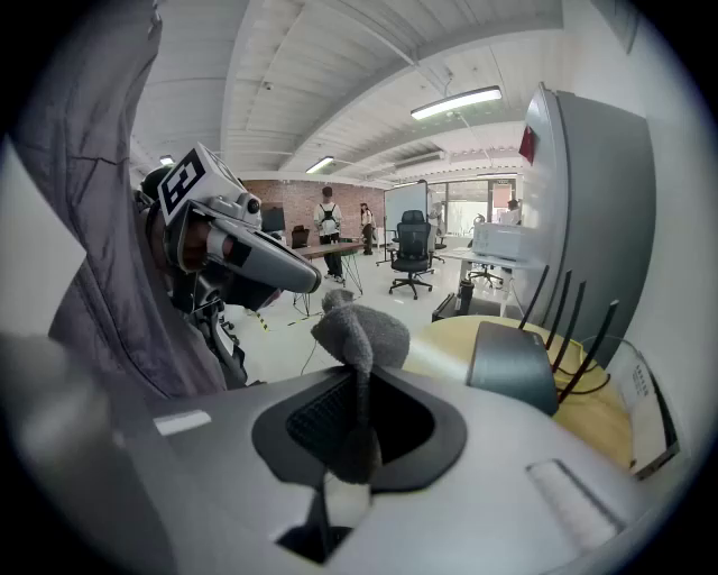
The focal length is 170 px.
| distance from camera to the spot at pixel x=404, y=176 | 450.6cm. |
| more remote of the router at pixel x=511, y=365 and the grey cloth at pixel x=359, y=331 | The router. |
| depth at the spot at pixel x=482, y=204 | 370.4cm. |
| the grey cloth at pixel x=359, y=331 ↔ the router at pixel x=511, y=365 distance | 36.9cm. |
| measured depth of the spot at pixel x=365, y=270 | 354.4cm. |
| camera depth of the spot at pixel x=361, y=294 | 252.2cm. |
